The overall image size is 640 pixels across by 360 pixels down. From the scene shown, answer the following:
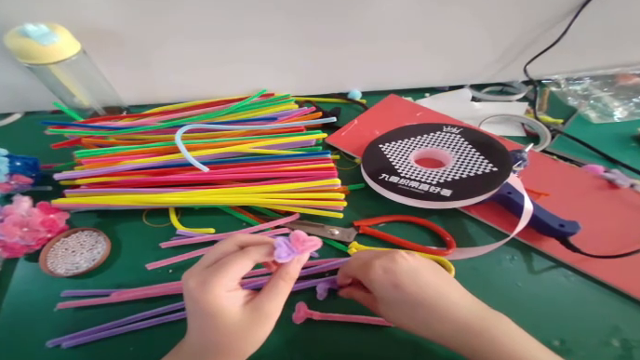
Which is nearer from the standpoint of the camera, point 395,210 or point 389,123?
point 395,210

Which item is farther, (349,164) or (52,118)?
(52,118)

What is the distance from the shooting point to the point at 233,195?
12.05 inches

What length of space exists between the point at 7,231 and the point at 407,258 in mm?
368

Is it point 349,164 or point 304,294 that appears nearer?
point 304,294

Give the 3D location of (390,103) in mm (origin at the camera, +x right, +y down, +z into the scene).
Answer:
(98, -142, 446)

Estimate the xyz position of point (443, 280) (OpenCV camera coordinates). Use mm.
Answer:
(86, 94, 213)

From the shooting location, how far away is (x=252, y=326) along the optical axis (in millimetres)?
161

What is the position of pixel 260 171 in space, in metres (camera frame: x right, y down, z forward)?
(-0.071, -0.013, 0.342)

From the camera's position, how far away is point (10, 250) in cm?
24.9

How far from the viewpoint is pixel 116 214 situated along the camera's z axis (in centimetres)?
31.3

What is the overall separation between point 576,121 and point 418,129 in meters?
0.24

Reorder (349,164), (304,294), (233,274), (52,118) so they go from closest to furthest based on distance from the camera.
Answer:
(233,274) < (304,294) < (349,164) < (52,118)

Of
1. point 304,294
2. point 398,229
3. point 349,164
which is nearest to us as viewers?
point 304,294

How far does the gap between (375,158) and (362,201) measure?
0.07 meters

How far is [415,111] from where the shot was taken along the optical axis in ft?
1.45

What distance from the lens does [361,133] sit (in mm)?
410

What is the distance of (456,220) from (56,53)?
49.8 cm

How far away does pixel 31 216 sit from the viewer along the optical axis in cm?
25.2

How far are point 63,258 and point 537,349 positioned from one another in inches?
16.45

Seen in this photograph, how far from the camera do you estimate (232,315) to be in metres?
0.15

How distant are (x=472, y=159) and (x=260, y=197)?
237 mm

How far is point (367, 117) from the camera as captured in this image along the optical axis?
16.81 inches
